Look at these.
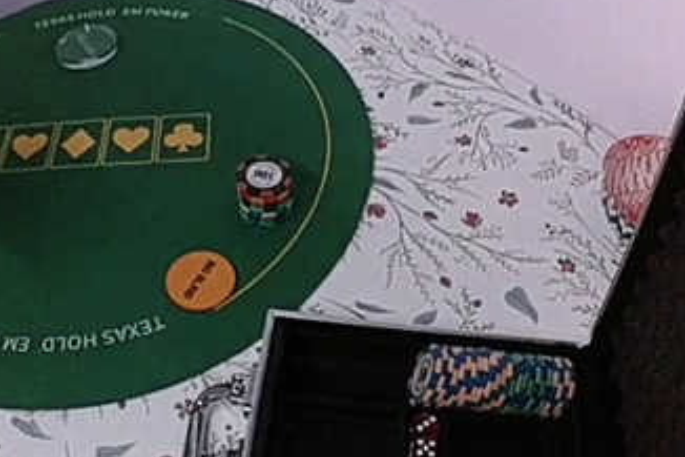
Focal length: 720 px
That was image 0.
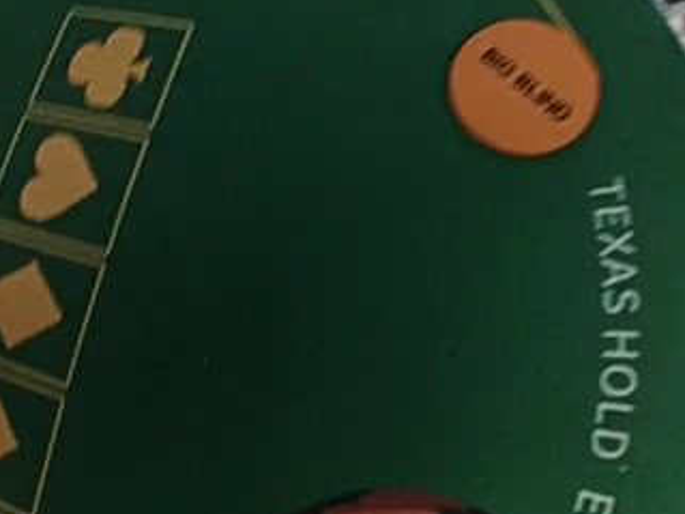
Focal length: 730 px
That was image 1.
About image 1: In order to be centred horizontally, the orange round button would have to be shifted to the left.
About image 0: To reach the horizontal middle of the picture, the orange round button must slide right.
